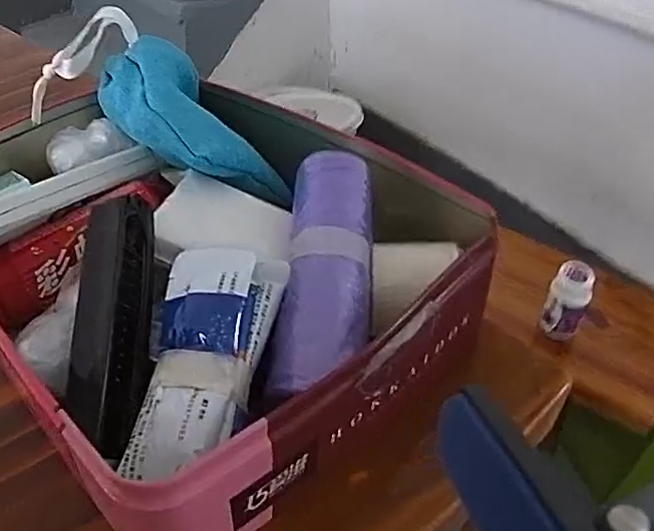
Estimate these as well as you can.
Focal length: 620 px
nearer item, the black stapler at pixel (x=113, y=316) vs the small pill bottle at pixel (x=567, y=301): black stapler
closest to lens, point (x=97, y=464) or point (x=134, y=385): point (x=97, y=464)
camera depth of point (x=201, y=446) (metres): 0.179
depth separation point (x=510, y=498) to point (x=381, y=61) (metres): 1.371
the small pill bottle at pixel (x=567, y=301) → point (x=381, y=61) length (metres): 0.964
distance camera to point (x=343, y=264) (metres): 0.232
